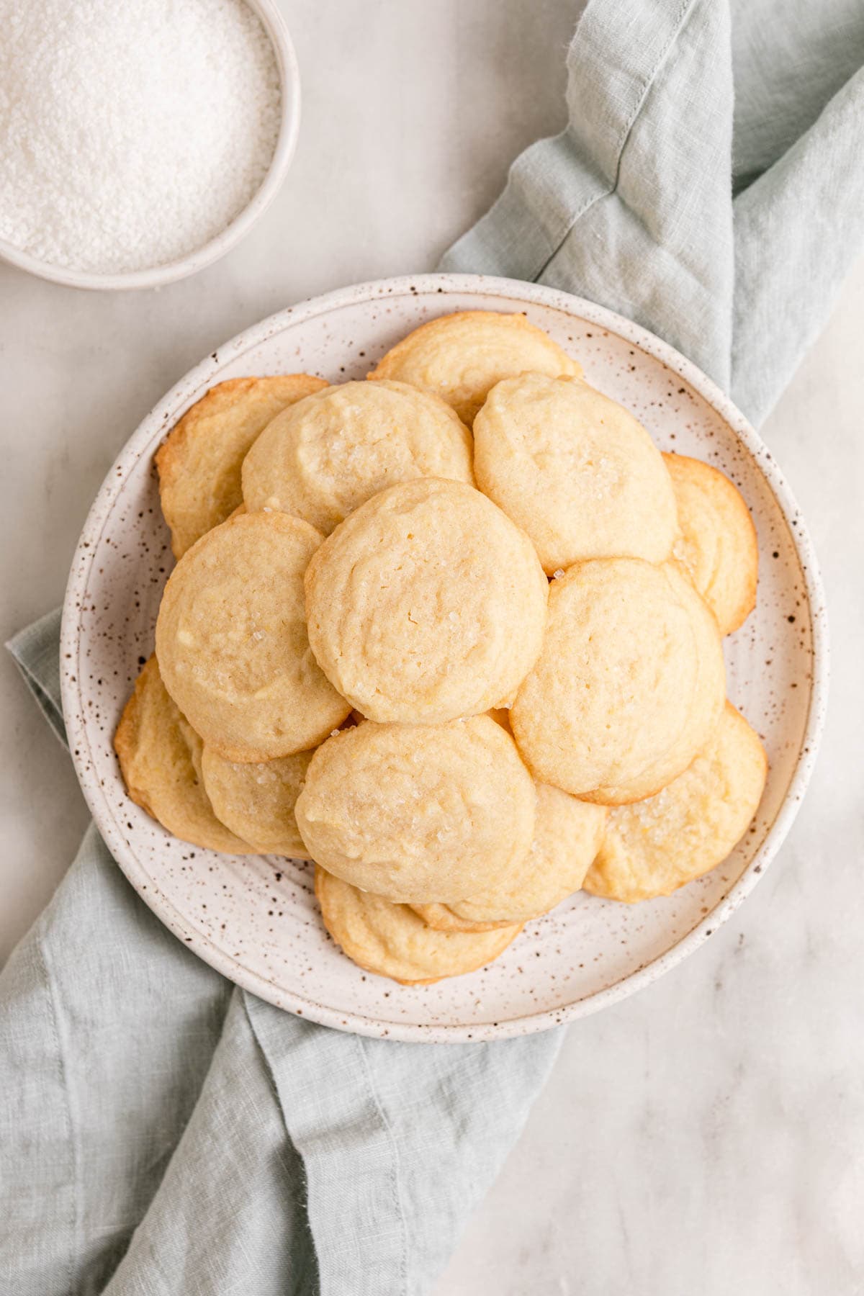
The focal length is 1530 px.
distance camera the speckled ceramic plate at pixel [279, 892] approx. 0.47 m
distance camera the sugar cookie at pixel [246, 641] approx. 0.40 m
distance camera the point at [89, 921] approx. 0.49 m
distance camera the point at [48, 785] approx. 0.52 m
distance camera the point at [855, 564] approx. 0.53 m
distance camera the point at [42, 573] approx. 0.51 m
